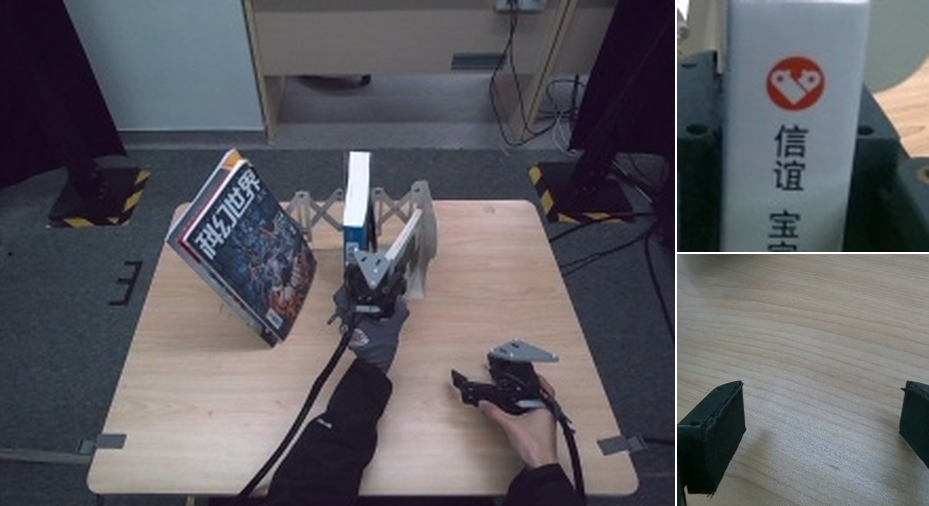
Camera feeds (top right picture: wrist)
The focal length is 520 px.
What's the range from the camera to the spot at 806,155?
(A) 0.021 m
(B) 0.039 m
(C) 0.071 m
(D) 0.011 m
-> C
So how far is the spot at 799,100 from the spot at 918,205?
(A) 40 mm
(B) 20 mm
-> B
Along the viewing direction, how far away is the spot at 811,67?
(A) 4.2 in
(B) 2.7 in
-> B
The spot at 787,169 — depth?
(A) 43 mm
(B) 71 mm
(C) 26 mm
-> B
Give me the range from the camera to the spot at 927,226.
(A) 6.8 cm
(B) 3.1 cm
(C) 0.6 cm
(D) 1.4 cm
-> A
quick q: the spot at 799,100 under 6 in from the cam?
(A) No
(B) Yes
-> B
